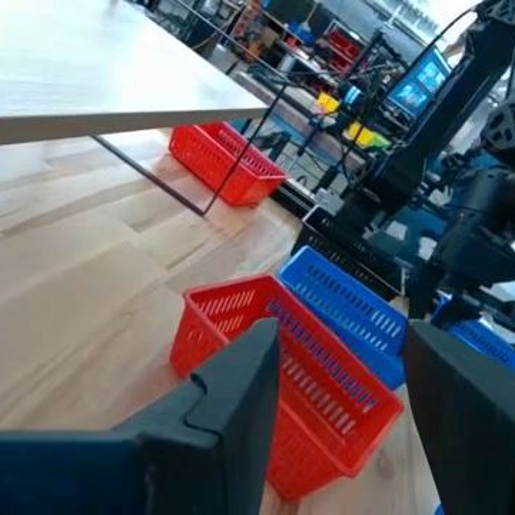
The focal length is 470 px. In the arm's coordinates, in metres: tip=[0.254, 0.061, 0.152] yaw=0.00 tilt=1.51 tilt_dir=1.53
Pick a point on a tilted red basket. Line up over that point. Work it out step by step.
Tilted red basket: at (292, 374)
Going straight down, the gripper lands: below the image
Offset right in the image ≈ 0.079 m
Offset up in the image ≈ 0.217 m
Image right, in the arm's axes = (cos(yaw), sin(yaw)) = (cos(0.00), sin(0.00)) = (1.000, 0.000)
Image up, in the arm's axes = (-sin(yaw), cos(yaw)) = (0.000, 1.000)
Move = offset right × image right + offset up × image up = 0.079 × (1.000, 0.000) + 0.217 × (0.000, 1.000) = (0.079, 0.217) m
Goal = tip + move = (0.254, 0.061) + (0.079, 0.217) = (0.333, 0.278) m
Length of the move = √(0.079² + 0.217²) = 0.231 m
Lined up already (within 0.02 m)? 0.231 ≥ 0.02, so no
